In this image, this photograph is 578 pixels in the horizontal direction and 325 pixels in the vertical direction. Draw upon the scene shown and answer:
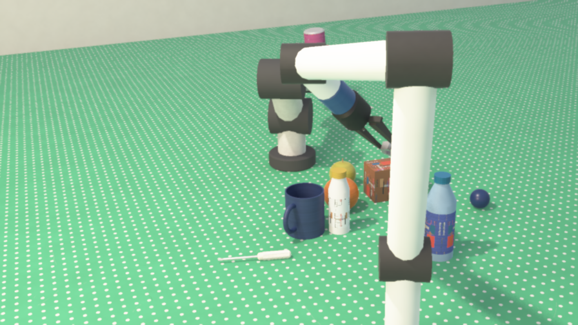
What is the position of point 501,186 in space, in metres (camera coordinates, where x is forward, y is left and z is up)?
(1.494, -0.495, -0.056)

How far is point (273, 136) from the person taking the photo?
187.3 cm

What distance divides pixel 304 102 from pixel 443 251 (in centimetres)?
56.4

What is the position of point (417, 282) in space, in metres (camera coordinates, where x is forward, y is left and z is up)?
(0.869, -0.174, -0.162)

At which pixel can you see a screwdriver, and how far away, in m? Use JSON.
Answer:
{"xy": [264, 255], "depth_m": 1.213}

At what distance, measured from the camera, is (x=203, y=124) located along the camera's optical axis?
1.995 meters

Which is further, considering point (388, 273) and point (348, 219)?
point (348, 219)

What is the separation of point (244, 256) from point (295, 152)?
46.7 centimetres

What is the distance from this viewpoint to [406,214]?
2.638 feet

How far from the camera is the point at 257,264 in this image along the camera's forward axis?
1208 millimetres

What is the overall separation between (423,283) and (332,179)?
27.6cm

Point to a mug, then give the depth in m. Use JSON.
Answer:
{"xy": [304, 211], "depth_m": 1.265}

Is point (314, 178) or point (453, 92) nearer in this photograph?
point (314, 178)

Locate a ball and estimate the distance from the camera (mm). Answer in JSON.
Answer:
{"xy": [479, 198], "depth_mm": 1368}

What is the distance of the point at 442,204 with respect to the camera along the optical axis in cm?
115.1

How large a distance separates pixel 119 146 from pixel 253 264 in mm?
792

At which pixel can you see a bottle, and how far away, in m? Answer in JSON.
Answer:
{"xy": [441, 217], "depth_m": 1.159}

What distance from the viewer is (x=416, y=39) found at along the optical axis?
26.85 inches

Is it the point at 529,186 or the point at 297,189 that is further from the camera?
the point at 529,186

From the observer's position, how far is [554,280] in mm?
1122

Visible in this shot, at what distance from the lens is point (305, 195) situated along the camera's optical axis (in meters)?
1.337
